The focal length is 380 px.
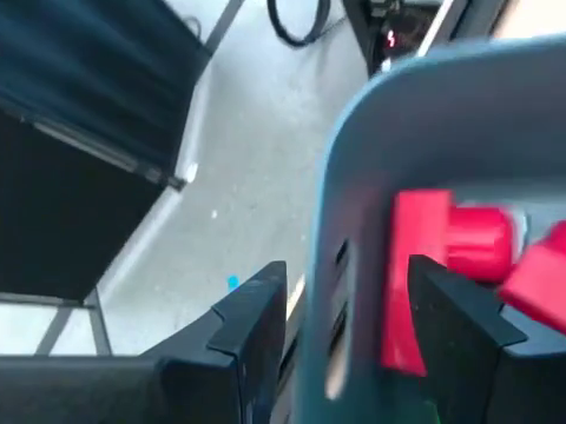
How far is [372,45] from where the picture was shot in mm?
747

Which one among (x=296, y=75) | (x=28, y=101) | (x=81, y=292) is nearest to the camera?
(x=28, y=101)

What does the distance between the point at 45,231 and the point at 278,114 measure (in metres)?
0.793

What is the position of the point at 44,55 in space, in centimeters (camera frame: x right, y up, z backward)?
(-58.0, 38.1, -96.6)

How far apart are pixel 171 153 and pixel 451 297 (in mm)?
1380

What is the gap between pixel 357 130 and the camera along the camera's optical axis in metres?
0.110

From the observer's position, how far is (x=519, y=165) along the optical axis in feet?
0.445

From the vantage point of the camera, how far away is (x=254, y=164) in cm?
126.2

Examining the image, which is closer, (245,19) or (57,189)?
(57,189)

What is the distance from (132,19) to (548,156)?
1.309 meters

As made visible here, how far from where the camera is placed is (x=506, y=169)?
13.9 cm

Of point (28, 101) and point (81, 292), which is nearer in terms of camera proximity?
point (28, 101)

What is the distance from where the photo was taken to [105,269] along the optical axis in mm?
1429

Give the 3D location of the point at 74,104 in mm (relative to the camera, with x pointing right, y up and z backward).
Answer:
(-549, 286, -1045)

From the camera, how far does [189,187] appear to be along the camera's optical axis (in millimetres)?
1360

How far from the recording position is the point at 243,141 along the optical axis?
1.306 metres

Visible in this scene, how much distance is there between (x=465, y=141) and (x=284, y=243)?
1.016 metres

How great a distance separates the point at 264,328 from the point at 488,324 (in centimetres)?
4.1

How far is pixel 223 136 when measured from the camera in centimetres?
135.2

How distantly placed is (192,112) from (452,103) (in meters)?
1.422

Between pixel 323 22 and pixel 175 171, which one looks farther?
pixel 175 171

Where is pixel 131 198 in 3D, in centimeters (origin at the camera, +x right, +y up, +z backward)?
(-50.7, 4.5, -131.8)

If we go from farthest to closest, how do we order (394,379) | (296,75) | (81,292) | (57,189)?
(81,292) → (296,75) → (57,189) → (394,379)
